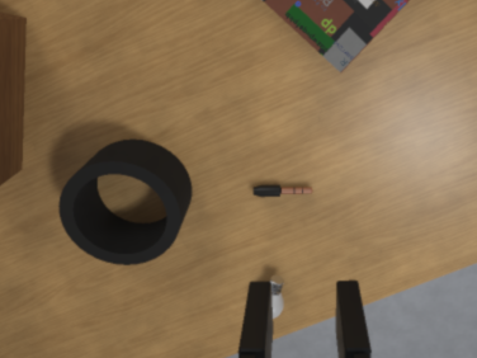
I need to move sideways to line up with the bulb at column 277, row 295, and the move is 2.4 cm to the left.
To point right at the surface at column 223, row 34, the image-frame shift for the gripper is up.
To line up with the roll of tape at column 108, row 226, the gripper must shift left.
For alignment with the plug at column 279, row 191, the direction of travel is left.
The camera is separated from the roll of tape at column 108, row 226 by 38.2 cm.
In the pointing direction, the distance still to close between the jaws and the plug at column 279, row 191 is 23.7 cm.
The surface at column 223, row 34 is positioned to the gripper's left.
